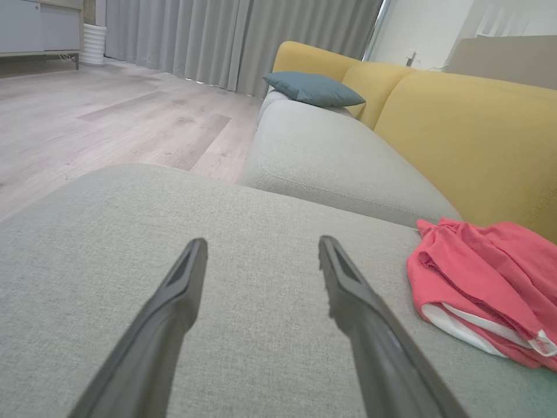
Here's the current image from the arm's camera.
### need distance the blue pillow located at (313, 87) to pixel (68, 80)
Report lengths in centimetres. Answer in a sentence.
As the crow flies, the blue pillow located at (313, 87) to pixel (68, 80) is 185.9 centimeters.

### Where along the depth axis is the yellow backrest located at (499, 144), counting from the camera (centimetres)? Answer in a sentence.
In this image, the depth of the yellow backrest located at (499, 144) is roughly 74.1 centimeters.

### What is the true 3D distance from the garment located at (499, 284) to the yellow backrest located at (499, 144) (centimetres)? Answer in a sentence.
The Euclidean distance from the garment located at (499, 284) to the yellow backrest located at (499, 144) measures 60.9 centimeters.

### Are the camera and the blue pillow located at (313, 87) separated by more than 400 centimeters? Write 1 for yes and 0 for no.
0

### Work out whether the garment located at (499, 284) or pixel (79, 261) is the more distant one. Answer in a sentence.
Of the garment located at (499, 284) and pixel (79, 261), the one with the larger depth is the garment located at (499, 284).

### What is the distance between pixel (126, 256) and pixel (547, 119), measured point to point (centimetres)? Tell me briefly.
The distance of pixel (126, 256) from pixel (547, 119) is about 86.9 centimeters.

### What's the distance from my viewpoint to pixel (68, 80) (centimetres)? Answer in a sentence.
In this image, the depth of pixel (68, 80) is roughly 205.2 centimeters.

